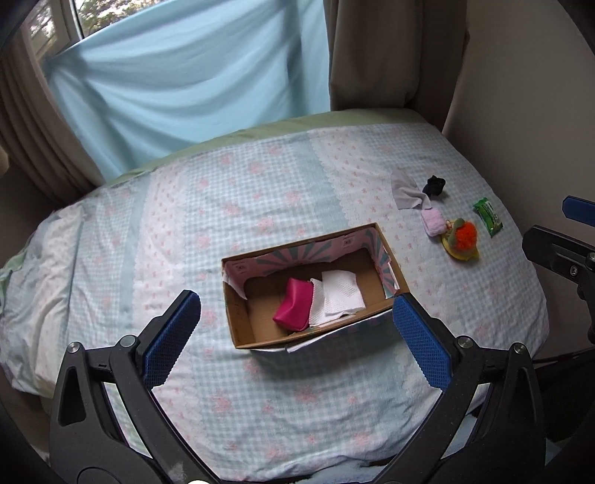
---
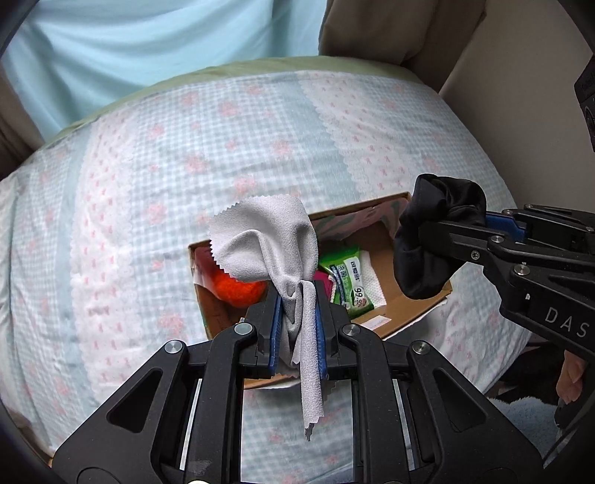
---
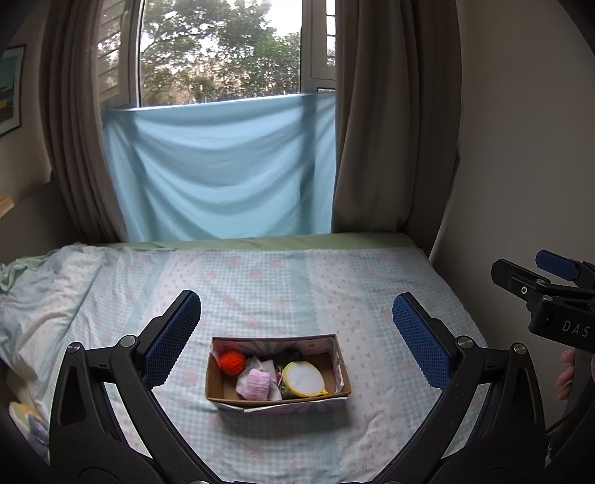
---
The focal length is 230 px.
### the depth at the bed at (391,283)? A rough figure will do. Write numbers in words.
Thirty-one inches

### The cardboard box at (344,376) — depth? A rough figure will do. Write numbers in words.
Seventeen inches

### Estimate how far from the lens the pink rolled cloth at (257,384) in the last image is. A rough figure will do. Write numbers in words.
Sixteen inches

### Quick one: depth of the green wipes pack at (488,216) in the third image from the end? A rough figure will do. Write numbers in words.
Nineteen inches

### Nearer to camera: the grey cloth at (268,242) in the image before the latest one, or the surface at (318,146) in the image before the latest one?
The grey cloth at (268,242) in the image before the latest one

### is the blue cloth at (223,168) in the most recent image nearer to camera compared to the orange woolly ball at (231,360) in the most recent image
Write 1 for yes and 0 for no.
0

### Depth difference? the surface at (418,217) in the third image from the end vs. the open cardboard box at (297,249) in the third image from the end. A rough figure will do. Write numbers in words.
Four inches

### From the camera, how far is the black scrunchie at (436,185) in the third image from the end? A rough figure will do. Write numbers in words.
Twenty-one inches

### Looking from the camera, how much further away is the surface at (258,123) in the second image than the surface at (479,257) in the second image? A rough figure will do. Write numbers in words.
Fourteen inches

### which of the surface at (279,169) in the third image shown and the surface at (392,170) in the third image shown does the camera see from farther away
The surface at (279,169) in the third image shown

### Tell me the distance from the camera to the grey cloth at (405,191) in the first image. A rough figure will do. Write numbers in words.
Twenty-three inches

